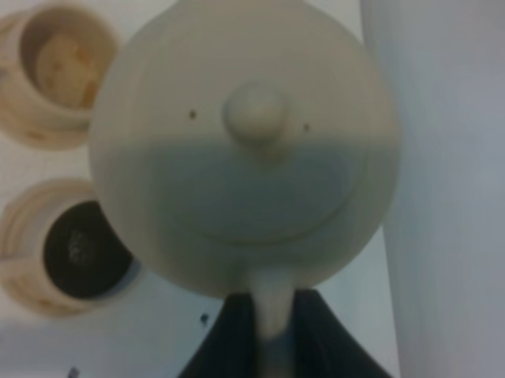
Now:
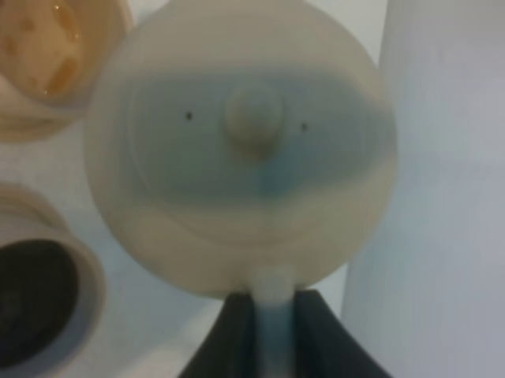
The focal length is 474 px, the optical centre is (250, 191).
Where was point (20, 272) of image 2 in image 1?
[91, 231]
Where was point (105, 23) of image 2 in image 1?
[103, 49]
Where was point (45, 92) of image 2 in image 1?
[80, 108]
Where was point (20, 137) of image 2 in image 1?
[72, 143]
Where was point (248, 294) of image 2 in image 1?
on the gripper
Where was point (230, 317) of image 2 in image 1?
on the gripper
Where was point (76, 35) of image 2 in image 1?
[91, 65]
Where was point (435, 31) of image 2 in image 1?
out of view
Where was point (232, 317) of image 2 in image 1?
on the gripper
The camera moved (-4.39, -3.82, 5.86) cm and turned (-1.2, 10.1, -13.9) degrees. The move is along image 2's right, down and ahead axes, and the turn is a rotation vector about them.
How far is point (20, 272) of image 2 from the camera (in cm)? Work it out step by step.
Match in image 1: (91, 231)
Lens distortion: small
Corrected for the turn = (91, 231) rotated by (1.2, -10.1, 13.9) degrees = (-12, 171)
Disparity in y = 171 - 272 = -101 px
Pixels from centre = 171 - 191 = -20 px
Depth = (focal length * move down - pixels from centre * move ahead) / disparity = (474 * (-3.82) - (-20) * 5.86) / (-101) = (-1810.68 - (-117.2)) / (-101) = -1693.48 / (-101) = 16.8 cm
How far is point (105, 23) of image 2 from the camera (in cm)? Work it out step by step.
Match in image 1: (103, 49)
Lens distortion: small
Corrected for the turn = (103, 49) rotated by (1.2, -10.1, 13.9) degrees = (49, -16)
Disparity in x = 49 - 105 = -56 px
Pixels from centre = 49 - 250 = -201 px
Depth = (focal length * move right - pixels from centre * move ahead) / disparity = (474 * (-4.39) - (-201) * 5.86) / (-56) = (-2080.86 - (-1177.86)) / (-56) = -903 / (-56) = 16.1 cm
